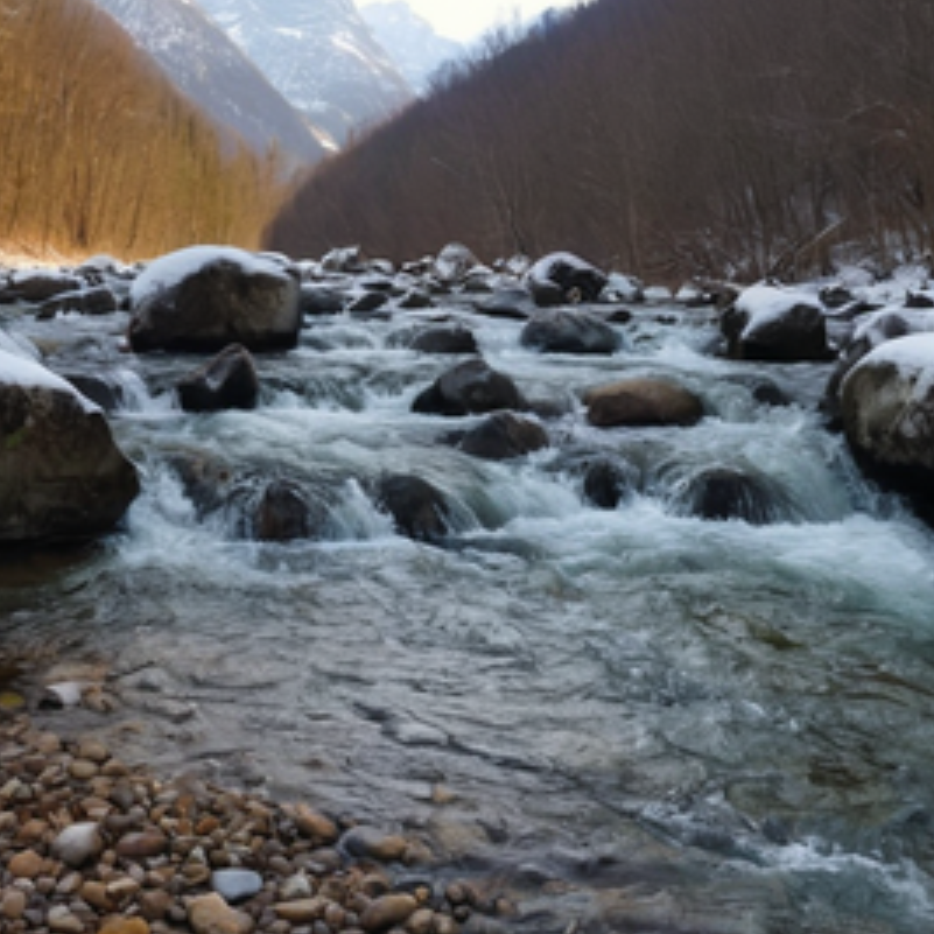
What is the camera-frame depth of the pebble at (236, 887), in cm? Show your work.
Opposite edges: (210, 885), (263, 885)
Actual size parallel to the image plane ≈ 11.9 cm
Apparent size = 263 - 210 = 53 px
Focal length ≈ 1010 px
Depth = focal length × actual size / apparent size = 1010 × 11.9 / 53 = 226.8 cm
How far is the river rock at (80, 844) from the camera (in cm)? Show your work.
Opposite edges: (50, 844), (103, 844)
Actual size parallel to the image plane ≈ 12.0 cm
Apparent size = 103 - 50 = 53 px
Depth = focal length × actual size / apparent size = 1010 × 12.0 / 53 = 228.7 cm
